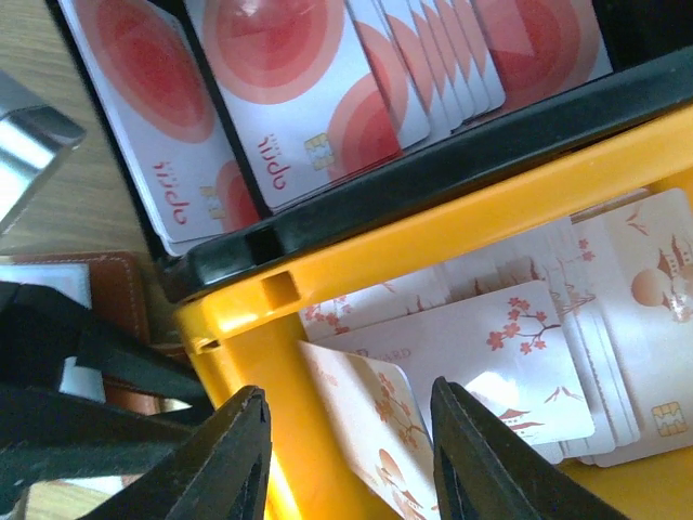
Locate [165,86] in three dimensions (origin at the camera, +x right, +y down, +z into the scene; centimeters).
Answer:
(-5.8, -5.6, 13.3)

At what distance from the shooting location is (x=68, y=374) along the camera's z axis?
148mm

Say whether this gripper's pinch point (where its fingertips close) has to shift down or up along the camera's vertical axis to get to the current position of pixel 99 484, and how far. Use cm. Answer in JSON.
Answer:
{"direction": "down", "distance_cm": 7.0}

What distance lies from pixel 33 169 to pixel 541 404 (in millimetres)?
149

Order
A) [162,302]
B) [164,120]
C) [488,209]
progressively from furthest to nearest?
[162,302]
[164,120]
[488,209]

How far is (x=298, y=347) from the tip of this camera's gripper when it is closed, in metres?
0.055

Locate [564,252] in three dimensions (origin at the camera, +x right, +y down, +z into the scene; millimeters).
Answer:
(71, -3, 138)

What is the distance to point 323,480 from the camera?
14.4cm

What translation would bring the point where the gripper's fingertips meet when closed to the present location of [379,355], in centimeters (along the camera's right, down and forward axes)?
(1.0, -0.1, 5.0)

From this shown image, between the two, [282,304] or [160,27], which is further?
[160,27]

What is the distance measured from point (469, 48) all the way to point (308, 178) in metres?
0.069

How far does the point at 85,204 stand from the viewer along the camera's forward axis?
177 mm

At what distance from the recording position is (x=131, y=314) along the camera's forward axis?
0.170 m

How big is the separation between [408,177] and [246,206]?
0.274 feet

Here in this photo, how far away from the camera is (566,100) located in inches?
3.05

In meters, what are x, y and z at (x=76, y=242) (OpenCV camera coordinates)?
(-0.117, -0.008, 0.180)

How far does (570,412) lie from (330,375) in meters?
0.078

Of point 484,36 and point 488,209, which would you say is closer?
point 488,209

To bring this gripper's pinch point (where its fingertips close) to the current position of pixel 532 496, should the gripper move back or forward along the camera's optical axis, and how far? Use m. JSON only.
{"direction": "back", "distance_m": 0.043}

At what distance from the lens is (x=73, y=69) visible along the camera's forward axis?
17.1 cm

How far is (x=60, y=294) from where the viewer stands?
0.446ft

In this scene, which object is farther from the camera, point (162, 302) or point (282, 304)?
point (162, 302)

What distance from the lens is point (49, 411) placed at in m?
0.095

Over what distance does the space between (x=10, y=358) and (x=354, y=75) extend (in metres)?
0.140

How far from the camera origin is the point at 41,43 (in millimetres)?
172

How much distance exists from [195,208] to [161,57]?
0.176ft

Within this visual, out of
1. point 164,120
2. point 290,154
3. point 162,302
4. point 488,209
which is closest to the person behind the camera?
point 488,209
